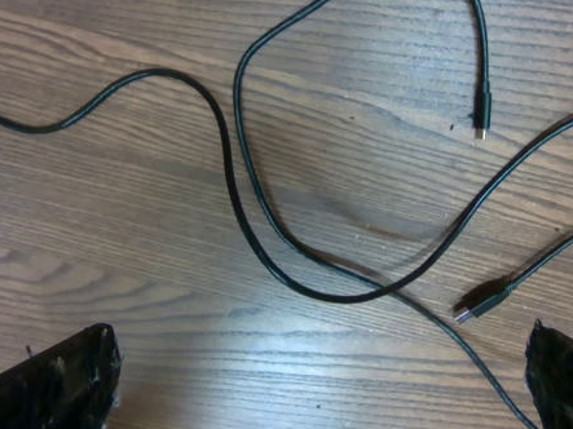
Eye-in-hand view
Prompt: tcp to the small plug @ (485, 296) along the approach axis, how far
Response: About 162 millimetres.

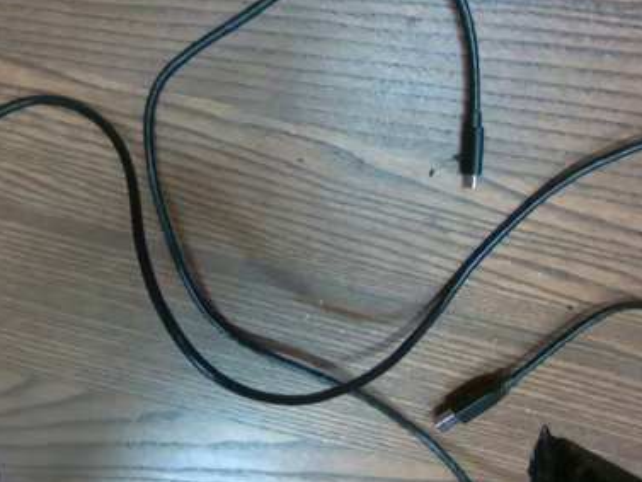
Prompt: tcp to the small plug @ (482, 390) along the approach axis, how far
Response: About 165 millimetres.

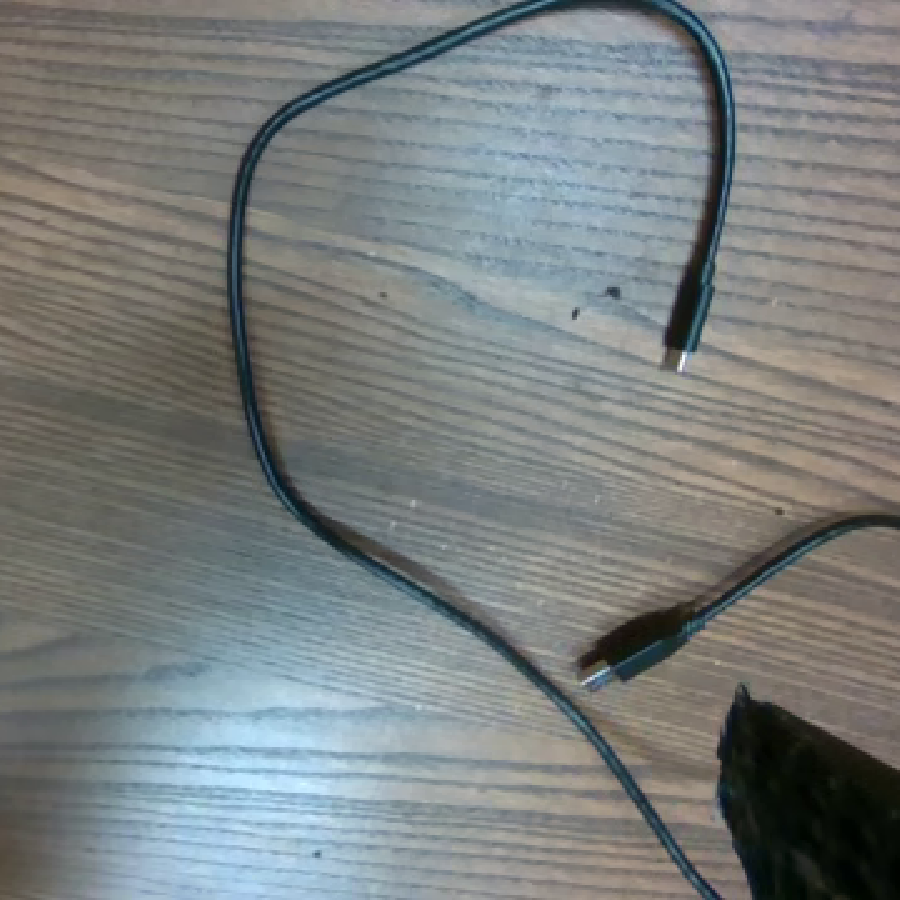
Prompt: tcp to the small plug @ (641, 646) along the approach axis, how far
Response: About 164 millimetres.

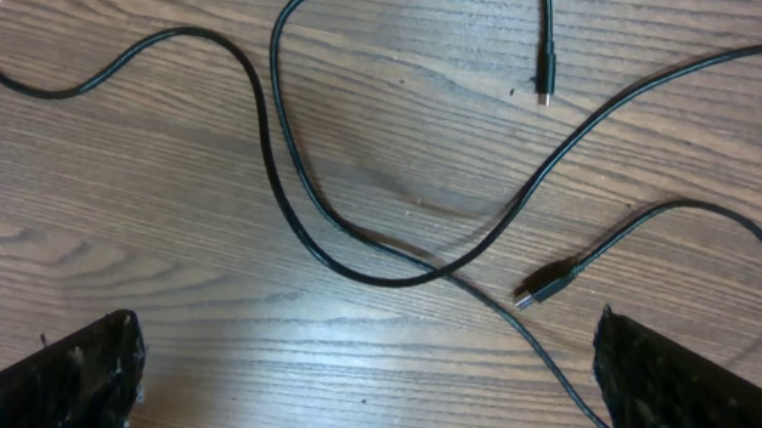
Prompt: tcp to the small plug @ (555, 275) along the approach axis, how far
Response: About 162 millimetres.

